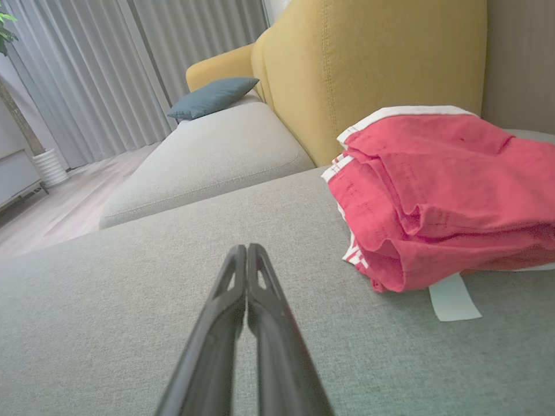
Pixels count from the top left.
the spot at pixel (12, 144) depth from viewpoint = 270.8 cm
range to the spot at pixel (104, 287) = 28.5 cm
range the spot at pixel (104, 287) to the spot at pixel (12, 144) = 364.1 cm
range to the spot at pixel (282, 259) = 26.1 cm
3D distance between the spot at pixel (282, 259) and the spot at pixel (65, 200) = 271.8 cm
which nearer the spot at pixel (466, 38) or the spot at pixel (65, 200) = the spot at pixel (466, 38)
